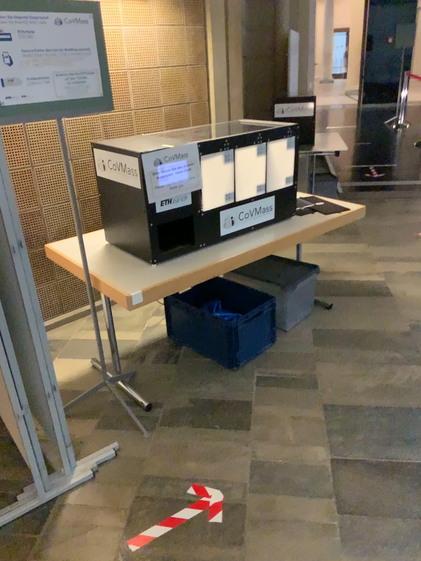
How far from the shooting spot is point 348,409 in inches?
88.4

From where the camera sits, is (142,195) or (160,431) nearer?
(142,195)

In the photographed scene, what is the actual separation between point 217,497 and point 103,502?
45 centimetres

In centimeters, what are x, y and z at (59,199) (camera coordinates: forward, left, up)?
(294, 95, 48)

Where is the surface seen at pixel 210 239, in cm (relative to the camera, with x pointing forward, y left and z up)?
(234, 0, 18)

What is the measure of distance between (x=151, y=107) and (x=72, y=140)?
65cm

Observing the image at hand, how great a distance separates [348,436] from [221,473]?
601 mm

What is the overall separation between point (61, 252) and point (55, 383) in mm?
732

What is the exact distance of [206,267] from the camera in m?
2.14

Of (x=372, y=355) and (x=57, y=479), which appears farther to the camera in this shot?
(x=372, y=355)

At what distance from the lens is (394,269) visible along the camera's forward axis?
3.68 m

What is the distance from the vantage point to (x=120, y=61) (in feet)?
9.63

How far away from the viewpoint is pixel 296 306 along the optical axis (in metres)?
2.98

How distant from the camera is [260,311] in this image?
8.83 feet

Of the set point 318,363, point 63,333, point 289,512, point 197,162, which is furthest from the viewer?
point 63,333

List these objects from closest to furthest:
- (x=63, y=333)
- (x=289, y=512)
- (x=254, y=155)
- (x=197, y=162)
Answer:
1. (x=289, y=512)
2. (x=197, y=162)
3. (x=254, y=155)
4. (x=63, y=333)

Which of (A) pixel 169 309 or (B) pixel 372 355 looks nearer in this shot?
(B) pixel 372 355

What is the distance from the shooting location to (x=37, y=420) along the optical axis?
2012mm

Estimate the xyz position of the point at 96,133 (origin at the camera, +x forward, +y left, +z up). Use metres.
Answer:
(3.00, 0.73, 0.91)

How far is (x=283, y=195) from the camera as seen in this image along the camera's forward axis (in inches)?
102

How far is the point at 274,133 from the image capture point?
7.96 feet

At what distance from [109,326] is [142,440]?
63 cm

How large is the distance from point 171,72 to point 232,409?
234 cm
